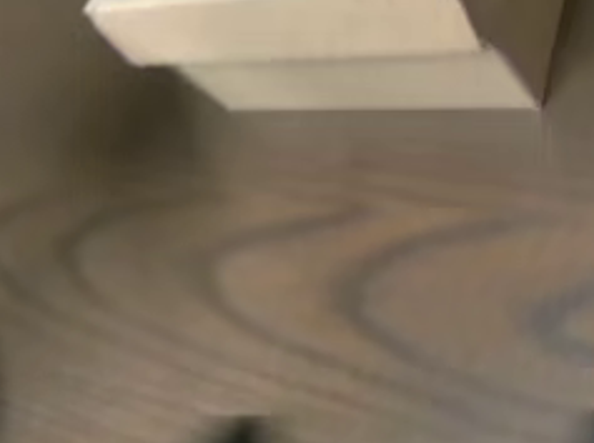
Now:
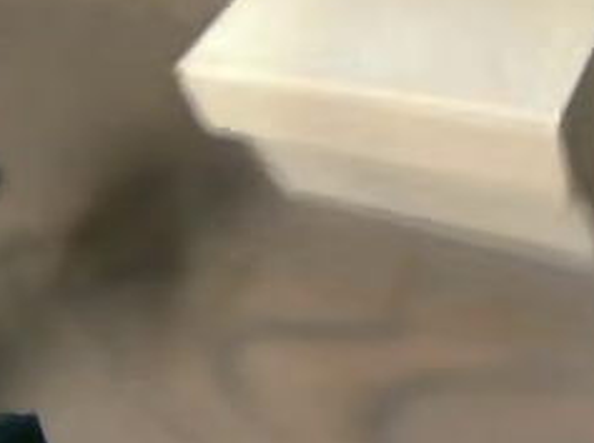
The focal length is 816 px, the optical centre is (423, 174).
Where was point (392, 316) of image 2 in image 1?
[350, 201]
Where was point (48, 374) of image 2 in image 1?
[47, 331]
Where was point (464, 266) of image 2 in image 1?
[408, 139]
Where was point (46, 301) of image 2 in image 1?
[28, 266]
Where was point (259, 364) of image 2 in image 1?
[238, 274]
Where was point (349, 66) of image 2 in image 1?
out of view
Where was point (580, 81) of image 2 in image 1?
out of view
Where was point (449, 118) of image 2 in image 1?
out of view
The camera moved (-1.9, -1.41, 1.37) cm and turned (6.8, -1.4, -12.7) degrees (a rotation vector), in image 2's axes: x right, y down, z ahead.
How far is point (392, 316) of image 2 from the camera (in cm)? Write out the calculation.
Match in image 1: (350, 201)
Lens distortion: small
Without the rotation = (350, 201) rotated by (-6.8, 1.4, 12.7) degrees = (354, 283)
Disparity in x = 354 - 392 = -38 px
Pixels from centre = 354 - 423 = -69 px
Depth = (focal length × move right - pixels from centre × move ahead) / disparity = (816 × (-1.9) - (-69) × 1.37) / (-38) = (-1550.4 - (-94.53)) / (-38) = -1455.87 / (-38) = 38.3 cm
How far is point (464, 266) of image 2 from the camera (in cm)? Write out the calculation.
Match in image 1: (408, 139)
Lens distortion: small
Without the rotation = (408, 139) rotated by (-6.8, 1.4, 12.7) degrees = (425, 235)
Disparity in x = 425 - 464 = -39 px
Pixels from centre = 425 - 423 = 2 px
Depth = (focal length × move right - pixels from centre × move ahead) / disparity = (816 × (-1.9) - 2 × 1.37) / (-39) = (-1550.4 - 2.74) / (-39) = -1553.14 / (-39) = 39.8 cm
